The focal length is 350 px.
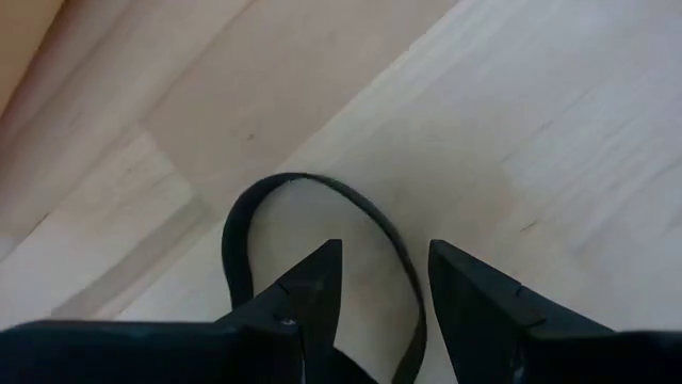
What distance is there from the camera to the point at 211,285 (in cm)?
12.0

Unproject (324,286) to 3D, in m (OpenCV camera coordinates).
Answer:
(-0.005, 0.022, 0.085)

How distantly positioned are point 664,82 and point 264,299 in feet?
0.413

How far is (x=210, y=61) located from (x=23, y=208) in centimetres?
9.0

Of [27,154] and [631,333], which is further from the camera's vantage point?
[27,154]

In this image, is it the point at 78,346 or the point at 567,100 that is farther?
the point at 567,100

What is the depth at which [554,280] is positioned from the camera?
10.7 cm

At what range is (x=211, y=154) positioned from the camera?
0.117 metres

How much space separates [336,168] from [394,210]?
0.023 metres

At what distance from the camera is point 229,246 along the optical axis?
118 mm

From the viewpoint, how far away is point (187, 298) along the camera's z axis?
0.122 m

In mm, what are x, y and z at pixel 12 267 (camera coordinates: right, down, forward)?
(-125, 27, 129)

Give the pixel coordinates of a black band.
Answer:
(310, 218)

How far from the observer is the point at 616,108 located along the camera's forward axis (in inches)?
4.01

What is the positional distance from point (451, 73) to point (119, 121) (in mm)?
114

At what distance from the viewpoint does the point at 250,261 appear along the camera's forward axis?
11.8 cm

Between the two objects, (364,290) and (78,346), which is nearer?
(78,346)

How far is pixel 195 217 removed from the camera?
0.119 metres
